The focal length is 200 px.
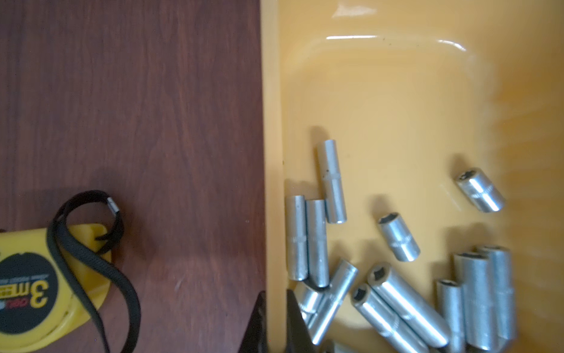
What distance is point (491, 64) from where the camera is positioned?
0.14 metres

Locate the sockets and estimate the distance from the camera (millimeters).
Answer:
(399,237), 126 millimeters

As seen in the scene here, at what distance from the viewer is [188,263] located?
0.422ft

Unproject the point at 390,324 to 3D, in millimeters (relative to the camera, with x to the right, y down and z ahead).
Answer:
(65, 83, 122)

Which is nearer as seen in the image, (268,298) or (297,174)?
(268,298)

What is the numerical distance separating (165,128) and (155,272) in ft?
0.29

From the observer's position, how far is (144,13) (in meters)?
0.14

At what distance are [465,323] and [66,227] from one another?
9.30 inches

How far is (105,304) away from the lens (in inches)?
4.89

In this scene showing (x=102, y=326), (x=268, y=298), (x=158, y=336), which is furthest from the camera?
(x=158, y=336)

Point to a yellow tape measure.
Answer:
(23,296)

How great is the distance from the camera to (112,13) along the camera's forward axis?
5.47 inches

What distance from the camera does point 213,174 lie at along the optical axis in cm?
13.4

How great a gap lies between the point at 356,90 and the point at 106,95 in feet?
0.55

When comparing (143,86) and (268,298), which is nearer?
(268,298)

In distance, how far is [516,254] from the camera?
13.5cm

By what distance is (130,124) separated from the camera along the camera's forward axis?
13.3 centimetres

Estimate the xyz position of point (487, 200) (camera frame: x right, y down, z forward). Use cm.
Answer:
(13.0, 1.4, 13.1)

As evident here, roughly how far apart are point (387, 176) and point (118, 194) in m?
0.18
